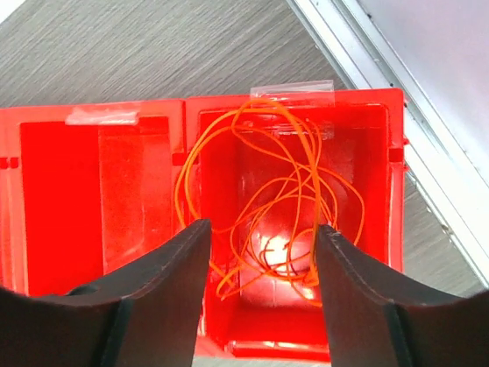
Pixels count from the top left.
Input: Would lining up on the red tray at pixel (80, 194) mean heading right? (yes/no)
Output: No
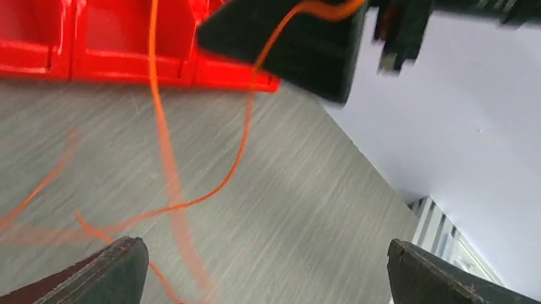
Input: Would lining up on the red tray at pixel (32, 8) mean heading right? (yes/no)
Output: No
